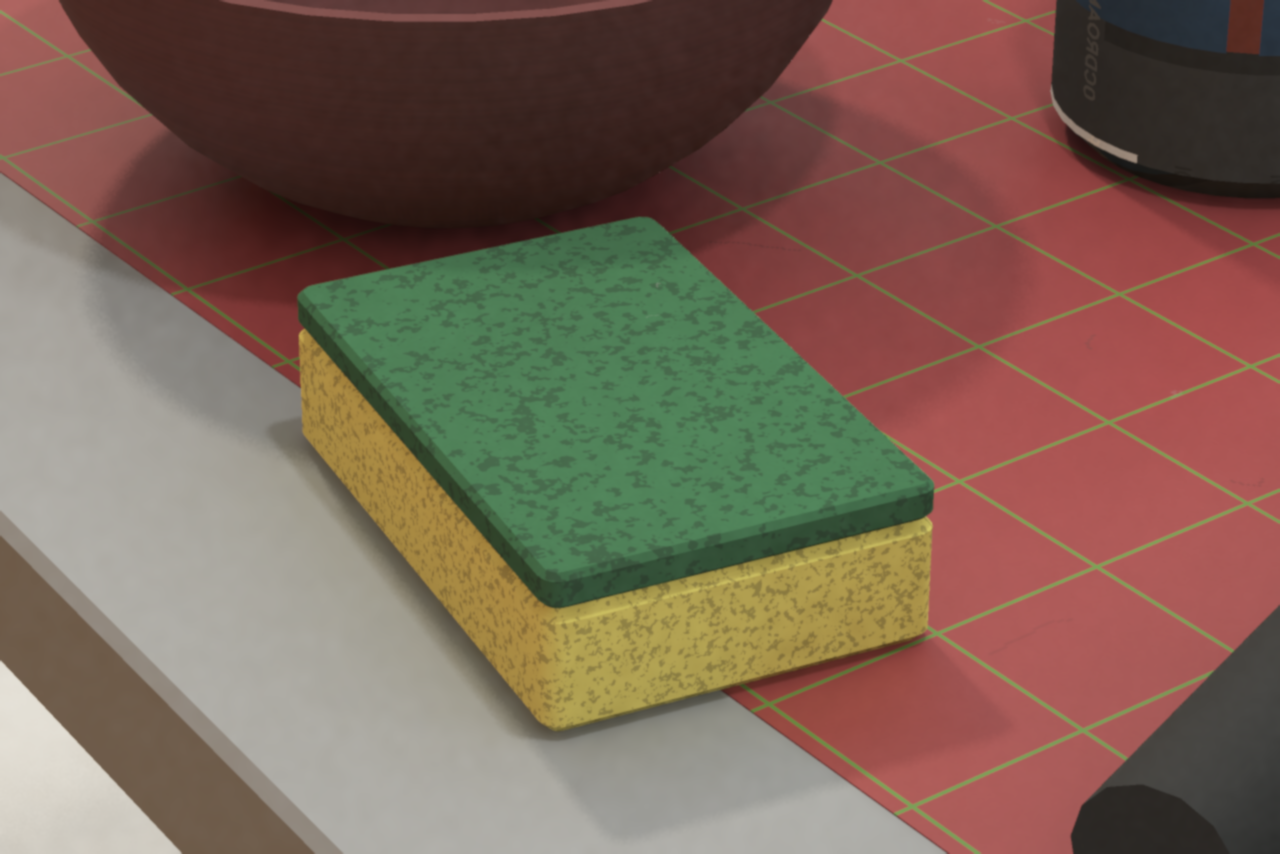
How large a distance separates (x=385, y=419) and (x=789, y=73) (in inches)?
7.53

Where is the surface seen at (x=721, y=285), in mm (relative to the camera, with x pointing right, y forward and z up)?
(13, 652, 23)

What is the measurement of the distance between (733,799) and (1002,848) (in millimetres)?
39

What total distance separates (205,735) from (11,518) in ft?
0.225

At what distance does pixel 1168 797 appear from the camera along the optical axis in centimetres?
53.4

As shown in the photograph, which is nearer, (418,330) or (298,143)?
(418,330)

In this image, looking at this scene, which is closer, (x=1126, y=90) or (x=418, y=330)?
(x=418, y=330)

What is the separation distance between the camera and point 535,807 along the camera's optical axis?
0.575 meters

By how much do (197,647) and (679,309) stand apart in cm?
9.5

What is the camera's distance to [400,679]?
0.603m

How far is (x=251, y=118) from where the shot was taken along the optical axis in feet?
2.256

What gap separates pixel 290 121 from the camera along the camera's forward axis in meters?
0.684

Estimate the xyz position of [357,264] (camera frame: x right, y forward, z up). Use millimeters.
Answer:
(-50, 718, 29)

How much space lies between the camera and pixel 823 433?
2.005 ft

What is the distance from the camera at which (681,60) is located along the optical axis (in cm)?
68.4

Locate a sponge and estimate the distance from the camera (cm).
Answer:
(613, 470), 60.1 cm

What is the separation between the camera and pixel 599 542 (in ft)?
1.913

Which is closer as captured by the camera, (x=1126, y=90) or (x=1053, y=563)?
(x=1053, y=563)
